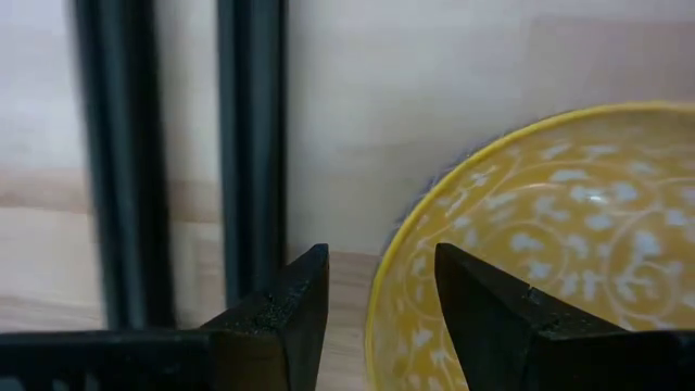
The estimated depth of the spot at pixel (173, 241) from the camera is 0.168 m.
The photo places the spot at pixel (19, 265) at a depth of 0.186 m.
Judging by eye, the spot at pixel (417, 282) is 0.136 m from the camera.
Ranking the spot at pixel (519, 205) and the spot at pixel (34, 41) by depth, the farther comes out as the spot at pixel (34, 41).
